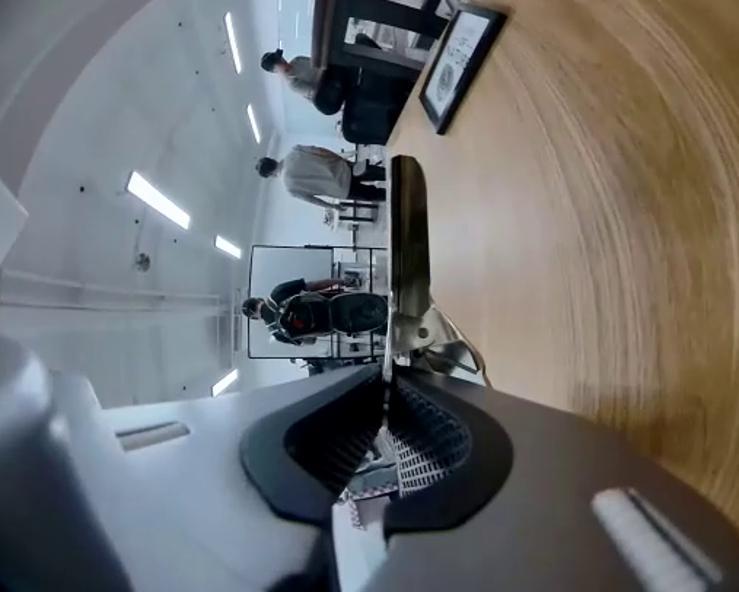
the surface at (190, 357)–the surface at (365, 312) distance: 149.1in
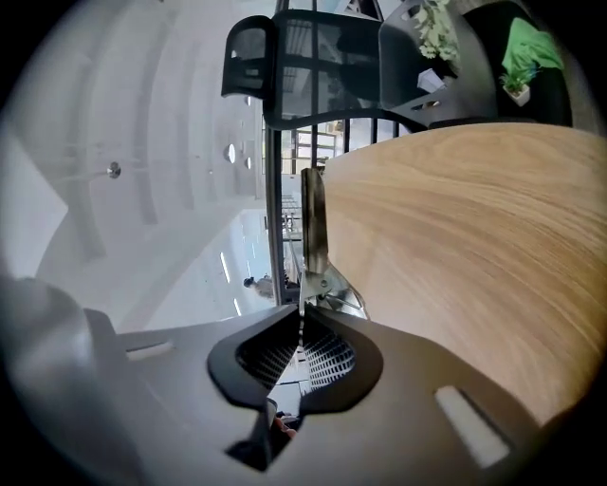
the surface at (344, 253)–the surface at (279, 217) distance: 15.9in
